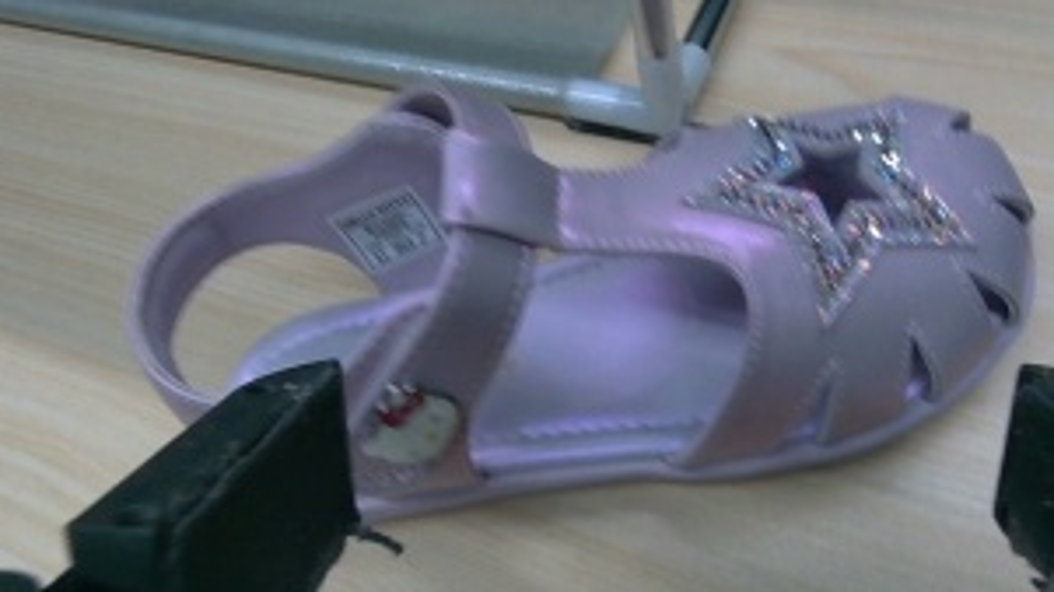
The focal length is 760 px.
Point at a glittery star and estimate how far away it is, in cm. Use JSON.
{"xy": [824, 183], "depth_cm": 13.9}
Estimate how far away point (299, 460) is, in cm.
7.8
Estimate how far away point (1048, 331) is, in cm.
16.8
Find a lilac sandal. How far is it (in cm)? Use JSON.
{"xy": [576, 338], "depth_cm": 16.7}
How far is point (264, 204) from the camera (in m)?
0.152
